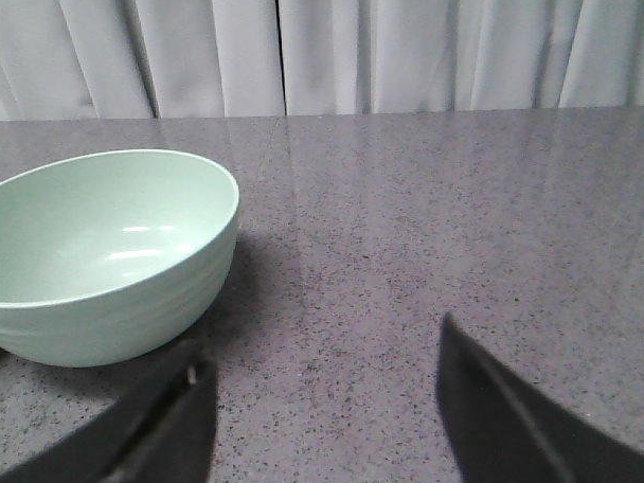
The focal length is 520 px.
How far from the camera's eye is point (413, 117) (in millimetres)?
739

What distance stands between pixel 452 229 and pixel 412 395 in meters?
0.203

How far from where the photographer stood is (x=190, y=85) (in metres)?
0.752

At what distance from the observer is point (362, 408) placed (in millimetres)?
329

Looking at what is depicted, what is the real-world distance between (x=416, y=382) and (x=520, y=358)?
7.5cm

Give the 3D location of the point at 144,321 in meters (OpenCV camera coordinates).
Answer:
(-0.105, 0.047, 0.308)

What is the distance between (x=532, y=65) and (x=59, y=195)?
1.987ft

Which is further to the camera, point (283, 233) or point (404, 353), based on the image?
point (283, 233)

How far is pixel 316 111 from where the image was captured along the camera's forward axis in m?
0.766

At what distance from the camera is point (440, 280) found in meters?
0.431

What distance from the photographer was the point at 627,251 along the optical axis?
17.85 inches

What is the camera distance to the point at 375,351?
369 mm

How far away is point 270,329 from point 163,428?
0.313m

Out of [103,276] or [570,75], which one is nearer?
[103,276]

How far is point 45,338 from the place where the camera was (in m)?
0.291

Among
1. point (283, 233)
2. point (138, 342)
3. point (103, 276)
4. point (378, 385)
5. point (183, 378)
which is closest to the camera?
point (183, 378)

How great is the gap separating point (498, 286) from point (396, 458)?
0.586ft

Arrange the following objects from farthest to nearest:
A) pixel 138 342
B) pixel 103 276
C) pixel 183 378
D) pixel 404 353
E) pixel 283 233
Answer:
pixel 283 233, pixel 103 276, pixel 404 353, pixel 138 342, pixel 183 378

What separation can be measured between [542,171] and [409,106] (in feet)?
0.771

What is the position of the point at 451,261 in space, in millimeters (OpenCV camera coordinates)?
(112, 17, 452)

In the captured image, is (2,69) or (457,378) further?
(2,69)

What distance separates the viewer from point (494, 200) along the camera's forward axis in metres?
0.535

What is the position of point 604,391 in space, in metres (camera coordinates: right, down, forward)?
(0.176, 0.093, 0.334)
